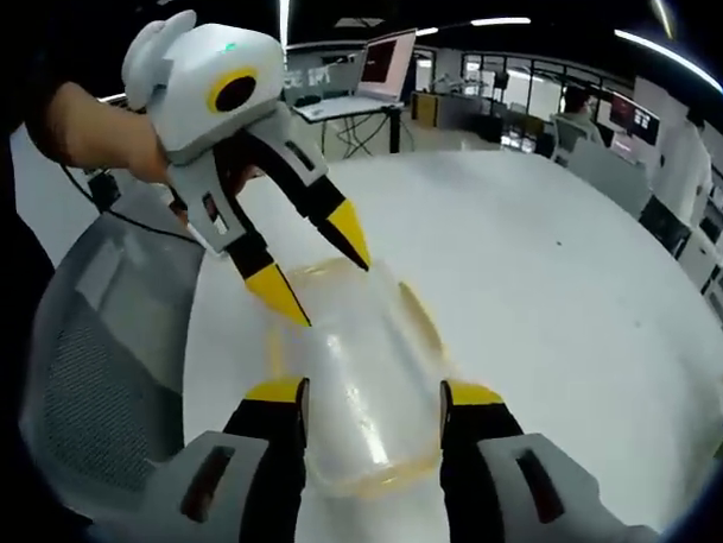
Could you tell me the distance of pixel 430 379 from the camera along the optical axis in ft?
0.688

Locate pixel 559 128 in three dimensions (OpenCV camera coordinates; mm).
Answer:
(1601, -1169, 1314)

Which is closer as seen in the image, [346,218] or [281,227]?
[346,218]

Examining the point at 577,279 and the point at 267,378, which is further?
the point at 577,279

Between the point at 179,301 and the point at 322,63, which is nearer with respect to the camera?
the point at 179,301

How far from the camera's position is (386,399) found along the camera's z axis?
19.8cm

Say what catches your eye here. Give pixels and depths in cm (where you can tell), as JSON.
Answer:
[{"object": "grey mesh chair", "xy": [86, 374]}, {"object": "monitor", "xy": [382, 60], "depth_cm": 59.1}, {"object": "yellow latch", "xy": [416, 321], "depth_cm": 25.9}, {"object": "container", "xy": [365, 368], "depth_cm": 22.2}]

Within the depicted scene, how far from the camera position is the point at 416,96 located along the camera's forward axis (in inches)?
165.68

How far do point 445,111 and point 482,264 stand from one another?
16.844 feet

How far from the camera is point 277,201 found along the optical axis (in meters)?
0.479

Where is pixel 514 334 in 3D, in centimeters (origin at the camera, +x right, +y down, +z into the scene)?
(16.8, 6.9, 23.4)

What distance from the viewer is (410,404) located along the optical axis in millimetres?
193

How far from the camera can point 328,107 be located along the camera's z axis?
633 mm

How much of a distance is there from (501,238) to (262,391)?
0.395m

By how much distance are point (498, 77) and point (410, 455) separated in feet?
18.269

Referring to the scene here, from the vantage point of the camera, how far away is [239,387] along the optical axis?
0.678 ft

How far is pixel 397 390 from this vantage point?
0.204 meters

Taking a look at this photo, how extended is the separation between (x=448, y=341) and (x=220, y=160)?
24.9 cm
